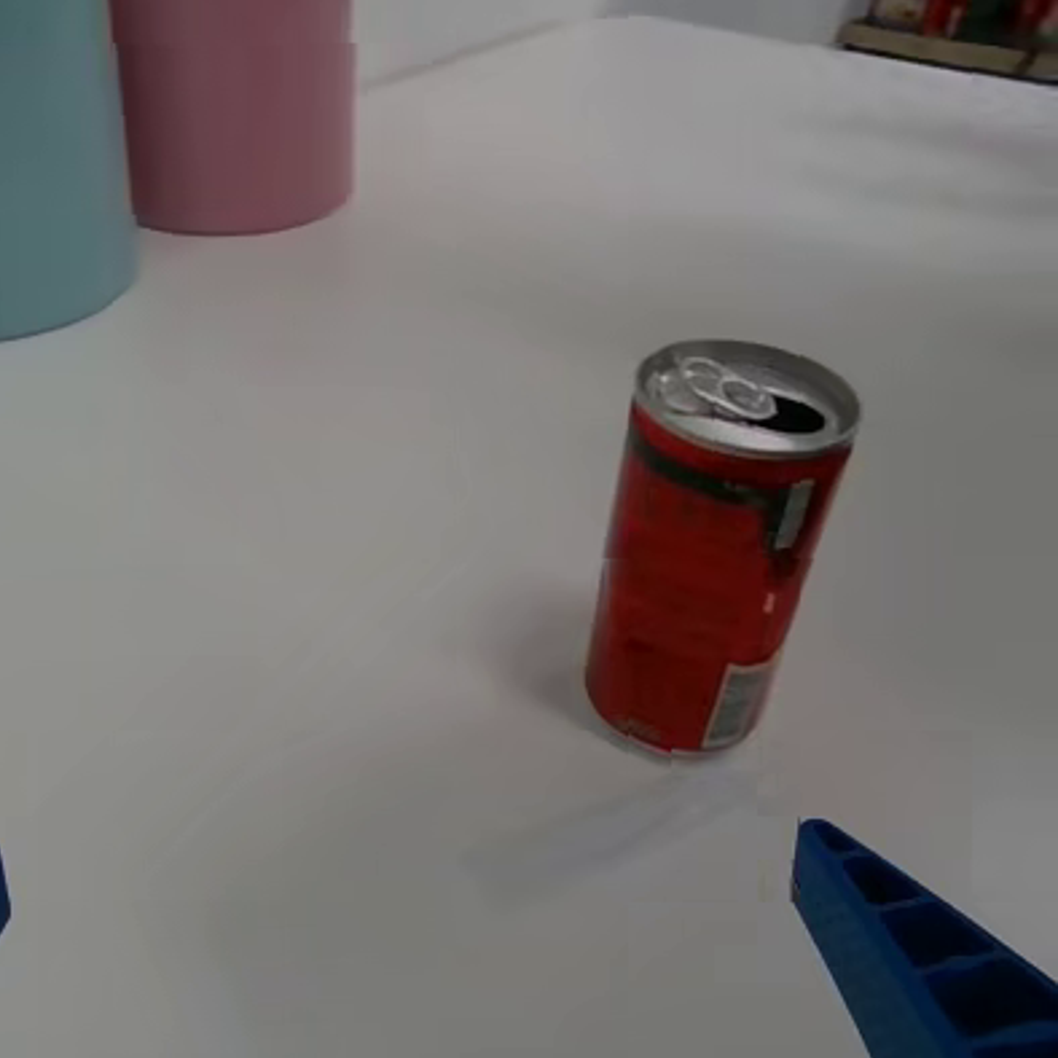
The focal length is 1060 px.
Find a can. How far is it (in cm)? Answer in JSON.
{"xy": [723, 490], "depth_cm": 23.8}
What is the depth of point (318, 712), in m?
0.303
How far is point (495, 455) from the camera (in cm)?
41.0
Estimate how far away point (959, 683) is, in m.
0.316
